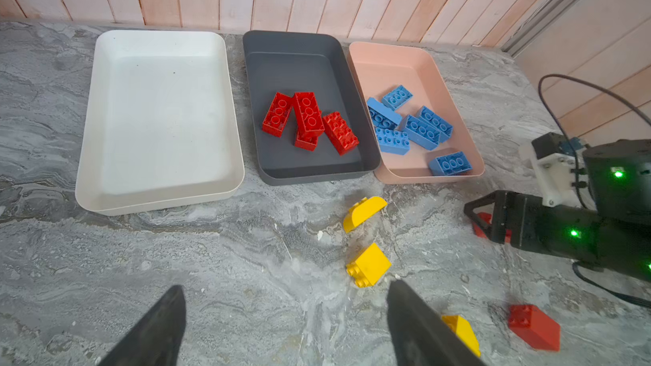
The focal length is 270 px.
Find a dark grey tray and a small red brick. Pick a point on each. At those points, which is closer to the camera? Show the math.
Dark grey tray: at (293, 61), depth ~ 51.3 cm
Small red brick: at (529, 323), depth ~ 33.9 cm
Compare the depths: 33.9 < 51.3
Closer: small red brick
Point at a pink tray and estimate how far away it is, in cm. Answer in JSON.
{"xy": [386, 66], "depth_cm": 56.7}
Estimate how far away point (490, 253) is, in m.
0.41
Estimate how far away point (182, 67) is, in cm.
45.0
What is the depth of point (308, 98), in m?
0.42
